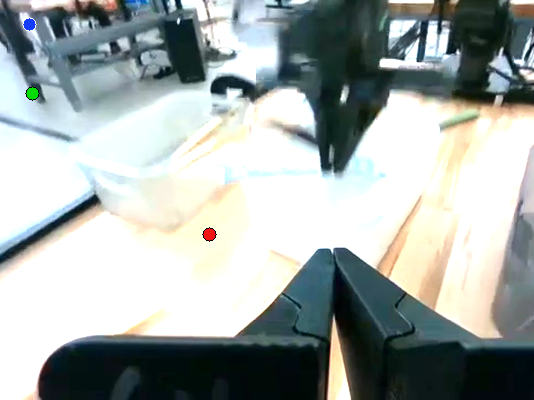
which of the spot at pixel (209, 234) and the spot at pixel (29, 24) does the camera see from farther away spot at pixel (29, 24)
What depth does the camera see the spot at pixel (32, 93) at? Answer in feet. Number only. 12.6
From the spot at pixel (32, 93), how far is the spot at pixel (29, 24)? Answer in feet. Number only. 2.3
